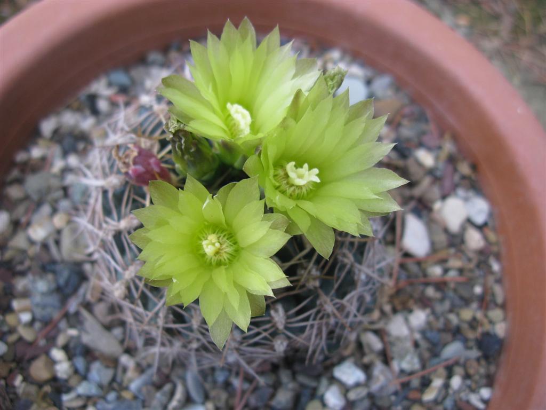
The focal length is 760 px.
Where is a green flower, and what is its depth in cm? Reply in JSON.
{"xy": [325, 166], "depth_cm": 20.5}
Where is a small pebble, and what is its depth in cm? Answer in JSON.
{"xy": [415, 236], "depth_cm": 29.3}
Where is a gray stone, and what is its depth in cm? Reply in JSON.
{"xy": [98, 337], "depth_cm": 26.8}
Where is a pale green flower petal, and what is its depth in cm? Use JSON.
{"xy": [210, 301], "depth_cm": 19.5}
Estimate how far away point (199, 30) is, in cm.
31.1
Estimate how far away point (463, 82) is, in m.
0.289
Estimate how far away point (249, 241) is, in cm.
19.4
